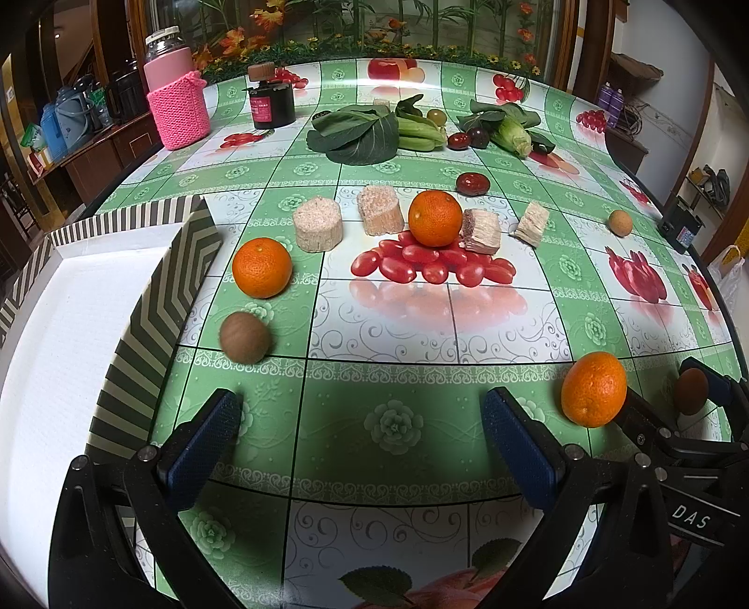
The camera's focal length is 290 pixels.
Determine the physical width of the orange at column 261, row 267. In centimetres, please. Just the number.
3.0
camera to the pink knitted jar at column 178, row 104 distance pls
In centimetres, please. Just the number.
24.7
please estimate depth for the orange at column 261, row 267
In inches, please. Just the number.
5.1
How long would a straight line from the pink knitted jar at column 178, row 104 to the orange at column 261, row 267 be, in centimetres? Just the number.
32.9
